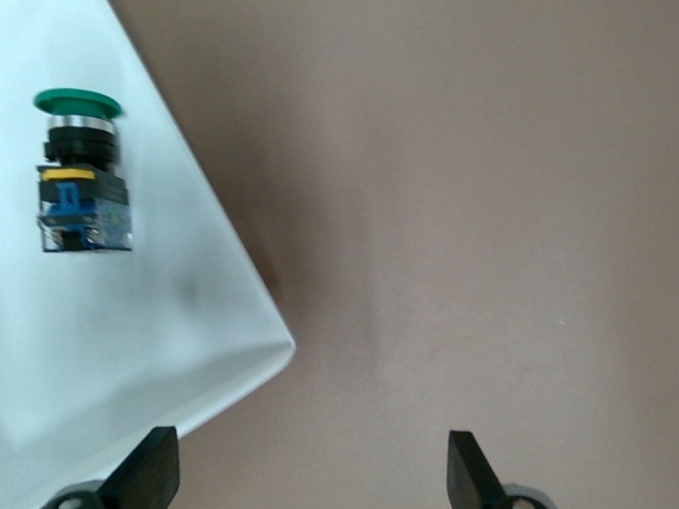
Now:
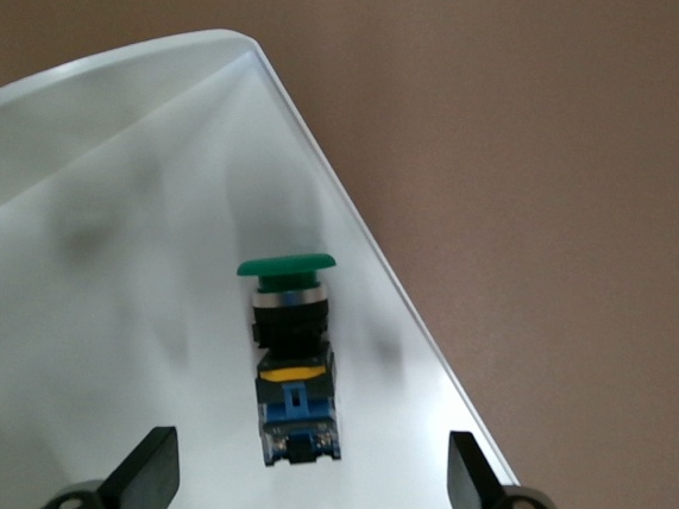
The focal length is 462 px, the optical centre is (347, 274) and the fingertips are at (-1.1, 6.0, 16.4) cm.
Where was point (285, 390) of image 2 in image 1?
[60, 189]
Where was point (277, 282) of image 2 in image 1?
[66, 107]
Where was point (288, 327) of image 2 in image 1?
[70, 142]
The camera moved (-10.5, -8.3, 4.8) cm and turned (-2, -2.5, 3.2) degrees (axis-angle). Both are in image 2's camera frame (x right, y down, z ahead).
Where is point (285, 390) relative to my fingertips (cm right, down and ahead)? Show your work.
In image 1: (60, 189)
Lens distortion: small
Corrected for the turn = (60, 189) rotated by (2, 2.5, -3.2) degrees = (81, 190)
Parallax in x = 81 − 285 = -204 px
Pixels from centre = 81 − 347 = -266 px
Depth = (focal length × move right − pixels from centre × move ahead) ÷ parallax = (462 × (-10.5) − (-266) × 4.8) ÷ (-204) = (-4851 − (-1276.8)) ÷ (-204) = -3574.2 ÷ (-204) = 17.5 cm
Right of the camera = (x − centre x) × depth ÷ focal length = (285 − 347) × 17.5 ÷ 462 = -2.3 cm
Down from the camera = (y − centre y) × depth ÷ focal length = (390 − 274) × 17.5 ÷ 462 = 4.4 cm
Offset = (right, down, depth) − fingertips = (-2.3, 4.4, 17.5) − (-1.1, 6.0, 16.4) = (-1.2, -1.6, 1.1) cm
Between the fingers? maybe
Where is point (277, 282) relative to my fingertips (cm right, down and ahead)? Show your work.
In image 1: (66, 107)
Lens distortion: small
Corrected for the turn = (66, 107) rotated by (2, 2.5, -3.2) degrees = (81, 108)
Parallax in x = 81 − 277 = -196 px
Pixels from centre = 81 − 347 = -266 px
Depth = (focal length × move right − pixels from centre × move ahead) ÷ parallax = (462 × (-10.5) − (-266) × 4.8) ÷ (-196) = (-4851 − (-1276.8)) ÷ (-196) = -3574.2 ÷ (-196) = 18.2 cm
Right of the camera = (x − centre x) × depth ÷ focal length = (277 − 347) × 18.2 ÷ 462 = -2.8 cm
Down from the camera = (y − centre y) × depth ÷ focal length = (282 − 274) × 18.2 ÷ 462 = 0.3 cm
Offset = (right, down, depth) − fingertips = (-2.8, 0.3, 18.2) − (-1.1, 6.0, 16.4) = (-1.7, -5.7, 1.8) cm
Between the fingers? no
